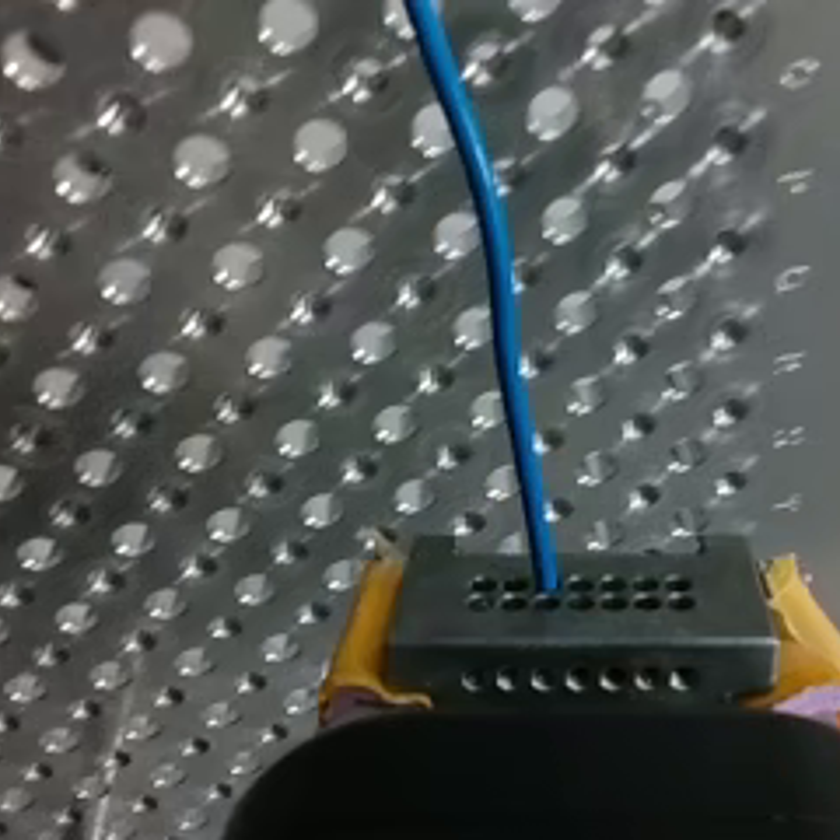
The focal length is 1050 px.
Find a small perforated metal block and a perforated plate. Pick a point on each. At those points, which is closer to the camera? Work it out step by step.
Small perforated metal block: pixel (652, 631), depth ≈ 11.2 cm
Perforated plate: pixel (155, 383), depth ≈ 20.5 cm
Depths: 11.2 < 20.5
Closer to the camera: small perforated metal block
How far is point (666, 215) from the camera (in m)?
0.20
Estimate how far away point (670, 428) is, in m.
0.23
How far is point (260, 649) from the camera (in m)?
0.25
